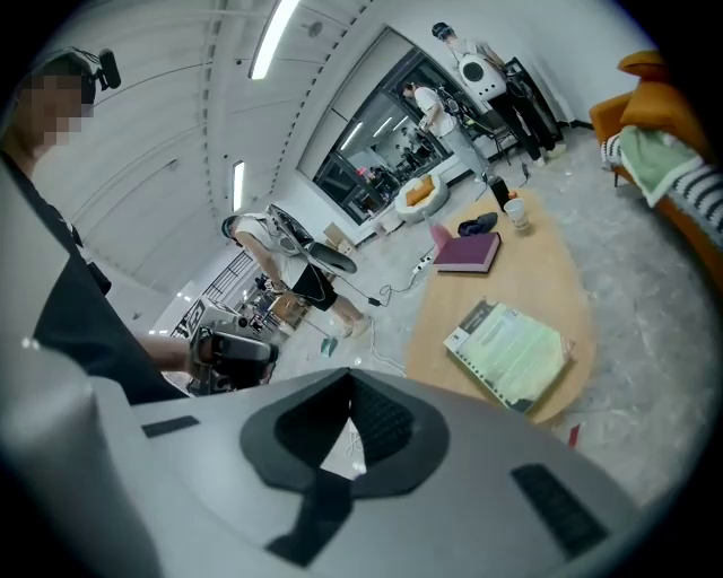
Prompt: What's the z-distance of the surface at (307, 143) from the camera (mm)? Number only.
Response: 2885

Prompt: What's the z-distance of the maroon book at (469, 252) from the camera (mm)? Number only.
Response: 516

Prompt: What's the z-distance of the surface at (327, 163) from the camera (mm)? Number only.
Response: 3256

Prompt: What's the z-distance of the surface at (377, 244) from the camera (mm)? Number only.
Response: 3330

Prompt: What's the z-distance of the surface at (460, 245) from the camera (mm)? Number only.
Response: 576

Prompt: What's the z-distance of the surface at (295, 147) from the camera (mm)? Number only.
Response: 2917

